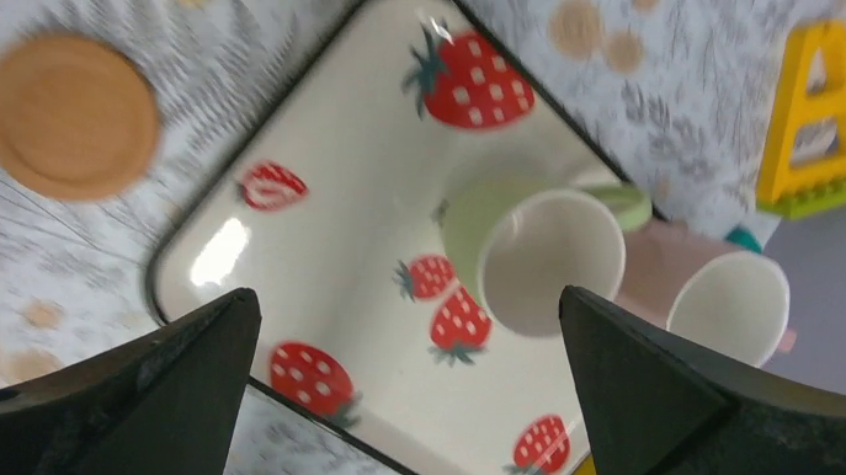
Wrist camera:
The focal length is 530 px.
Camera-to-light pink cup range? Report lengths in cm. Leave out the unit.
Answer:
32.4
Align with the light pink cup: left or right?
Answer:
right
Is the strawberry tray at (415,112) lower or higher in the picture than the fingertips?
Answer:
Higher.
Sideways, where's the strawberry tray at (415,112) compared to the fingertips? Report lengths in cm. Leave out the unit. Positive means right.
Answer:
0.3
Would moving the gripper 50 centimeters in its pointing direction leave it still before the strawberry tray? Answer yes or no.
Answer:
No.
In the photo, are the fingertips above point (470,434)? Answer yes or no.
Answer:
Yes.
